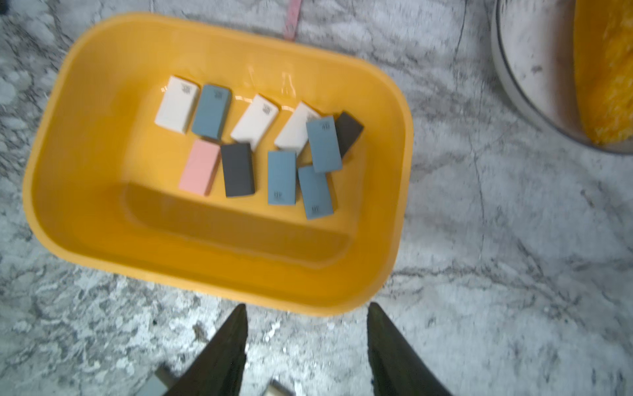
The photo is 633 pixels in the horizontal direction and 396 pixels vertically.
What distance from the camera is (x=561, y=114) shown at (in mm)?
216

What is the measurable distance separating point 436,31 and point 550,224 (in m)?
0.213

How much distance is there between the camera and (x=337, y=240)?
0.205 meters

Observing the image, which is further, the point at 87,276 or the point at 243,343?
the point at 87,276

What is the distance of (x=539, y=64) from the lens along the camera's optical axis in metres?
0.225

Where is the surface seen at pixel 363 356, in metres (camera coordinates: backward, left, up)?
(-0.196, -0.048, -0.135)

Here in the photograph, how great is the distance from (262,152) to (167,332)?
6.68 inches

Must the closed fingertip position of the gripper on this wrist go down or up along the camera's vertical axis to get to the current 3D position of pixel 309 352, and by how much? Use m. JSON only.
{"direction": "down", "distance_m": 0.080}

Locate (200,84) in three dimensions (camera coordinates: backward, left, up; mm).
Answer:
(-214, 104, 97)

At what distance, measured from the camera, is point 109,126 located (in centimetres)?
18.8

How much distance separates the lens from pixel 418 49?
23.4 cm

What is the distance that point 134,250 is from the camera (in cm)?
16.0

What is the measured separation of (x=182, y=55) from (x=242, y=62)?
2.08 inches

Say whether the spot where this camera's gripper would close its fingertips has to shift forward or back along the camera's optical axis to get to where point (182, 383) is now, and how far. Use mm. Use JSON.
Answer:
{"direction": "back", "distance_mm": 36}

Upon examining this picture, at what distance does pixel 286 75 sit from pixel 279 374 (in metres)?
0.236

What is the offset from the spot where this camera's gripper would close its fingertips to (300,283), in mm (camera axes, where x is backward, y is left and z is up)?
(-71, 7, -13)

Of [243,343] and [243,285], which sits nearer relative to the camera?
[243,343]

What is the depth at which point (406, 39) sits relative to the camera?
0.771 ft

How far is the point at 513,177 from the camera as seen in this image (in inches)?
8.61

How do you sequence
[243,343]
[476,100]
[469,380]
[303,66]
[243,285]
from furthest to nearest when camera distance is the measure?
[476,100], [469,380], [303,66], [243,285], [243,343]

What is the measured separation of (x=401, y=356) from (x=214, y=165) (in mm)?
190

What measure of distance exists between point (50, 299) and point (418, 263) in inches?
13.00

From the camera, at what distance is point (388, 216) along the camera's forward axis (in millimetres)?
155

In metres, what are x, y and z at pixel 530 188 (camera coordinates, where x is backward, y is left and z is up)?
(-0.218, -0.218, 0.003)

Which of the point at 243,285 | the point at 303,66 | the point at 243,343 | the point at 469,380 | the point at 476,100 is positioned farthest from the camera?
the point at 476,100

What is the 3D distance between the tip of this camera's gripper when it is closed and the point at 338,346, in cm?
12.9
